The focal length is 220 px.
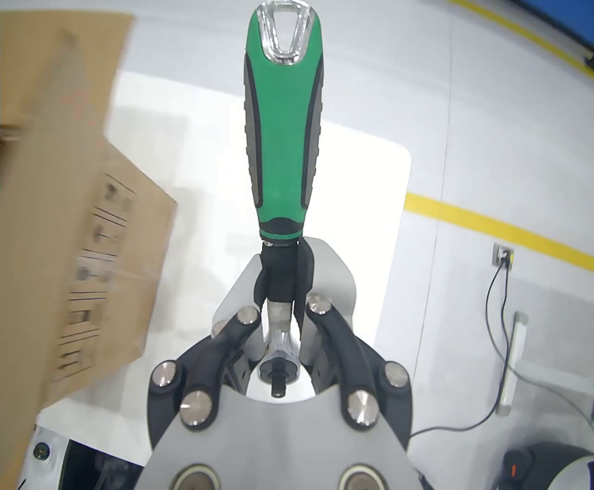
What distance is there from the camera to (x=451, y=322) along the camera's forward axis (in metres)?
0.95

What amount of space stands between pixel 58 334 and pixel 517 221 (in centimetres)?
159.8

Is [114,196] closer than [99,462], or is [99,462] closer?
[114,196]

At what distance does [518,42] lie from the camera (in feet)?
4.27

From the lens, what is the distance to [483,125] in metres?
1.15

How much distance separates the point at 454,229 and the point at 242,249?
1.07 m

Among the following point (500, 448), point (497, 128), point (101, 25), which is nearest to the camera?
point (101, 25)

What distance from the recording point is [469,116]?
1158 mm

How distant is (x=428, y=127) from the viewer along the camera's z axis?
1118mm

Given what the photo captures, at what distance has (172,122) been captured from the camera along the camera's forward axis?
36.0 centimetres

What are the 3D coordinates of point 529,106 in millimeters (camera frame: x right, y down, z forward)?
(1439, -858, 1220)

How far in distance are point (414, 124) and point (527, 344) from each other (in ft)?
3.84

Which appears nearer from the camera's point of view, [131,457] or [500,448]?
[131,457]

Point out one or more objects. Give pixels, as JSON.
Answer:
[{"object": "green handle", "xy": [282, 121]}]

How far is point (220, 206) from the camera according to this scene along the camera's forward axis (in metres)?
0.35

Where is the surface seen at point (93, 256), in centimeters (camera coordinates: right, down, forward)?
(-18.1, 1.0, 19.6)

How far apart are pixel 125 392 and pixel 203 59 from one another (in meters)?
1.42

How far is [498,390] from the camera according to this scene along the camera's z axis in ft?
2.99
